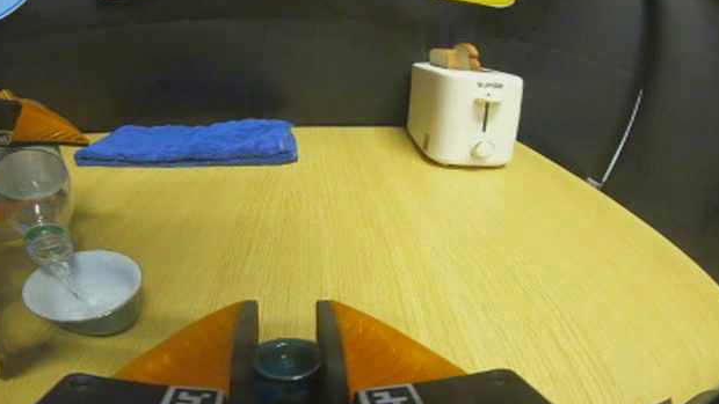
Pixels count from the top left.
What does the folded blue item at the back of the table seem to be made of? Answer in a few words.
Soft fabric, like towelling.
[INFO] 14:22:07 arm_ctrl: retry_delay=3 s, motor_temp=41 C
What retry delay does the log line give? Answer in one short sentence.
The retry delay is 3 s.
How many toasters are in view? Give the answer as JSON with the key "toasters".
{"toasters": 1}
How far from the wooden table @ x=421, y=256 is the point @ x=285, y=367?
24.0 cm
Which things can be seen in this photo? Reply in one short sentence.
There is a toaster with bread, a folded cloth, a bottle pouring water into a bowl, a small dark round object and some gripper fingers on a table.
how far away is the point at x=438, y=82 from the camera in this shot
48.9 cm
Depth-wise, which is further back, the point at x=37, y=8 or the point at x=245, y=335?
the point at x=37, y=8
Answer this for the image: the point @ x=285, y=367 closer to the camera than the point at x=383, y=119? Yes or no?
yes
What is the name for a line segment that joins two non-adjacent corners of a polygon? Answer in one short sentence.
It is called a diagonal.
